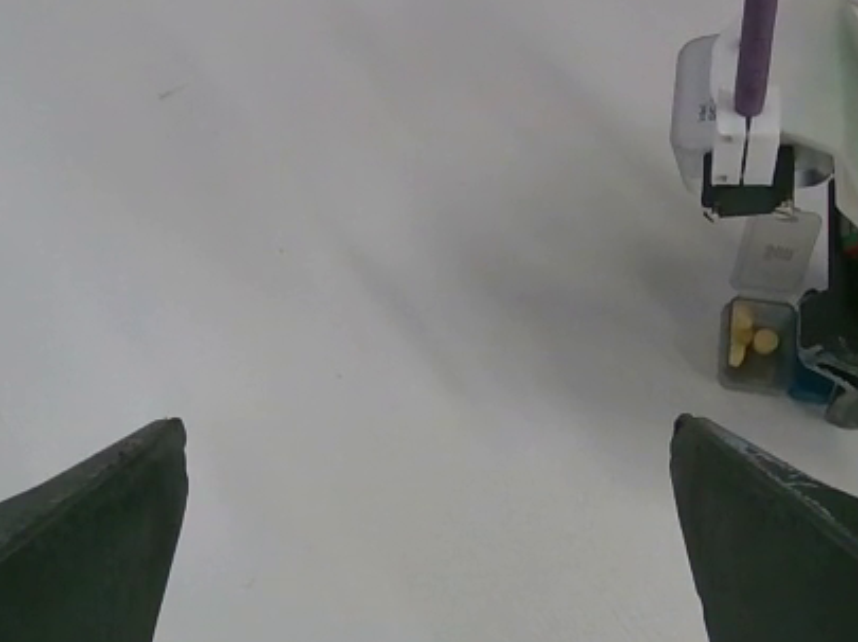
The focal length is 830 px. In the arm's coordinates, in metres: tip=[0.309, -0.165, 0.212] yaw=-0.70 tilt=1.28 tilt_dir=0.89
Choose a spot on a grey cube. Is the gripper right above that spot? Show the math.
Grey cube: at (748, 340)
Going straight down, the gripper lands at: (475, 577)
Offset right in the image: about 0.119 m
Offset up in the image: about 0.094 m
Image right, in the arm's axes = (cos(yaw), sin(yaw)) = (cos(-0.70), sin(-0.70)) = (0.765, -0.644)
Image up, in the arm's axes = (-sin(yaw), cos(yaw)) = (0.644, 0.765)
Move = offset right * image right + offset up * image up = 0.119 * (0.765, -0.644) + 0.094 * (0.644, 0.765) = (0.152, -0.005) m
New position = tip + move = (0.309, -0.165) + (0.152, -0.005) = (0.461, -0.170) m
Length of the move = sqrt(0.152^2 + (-0.005)^2) = 0.152 m
Lined up (within 0.02 m)? 0.152 >= 0.02, so no
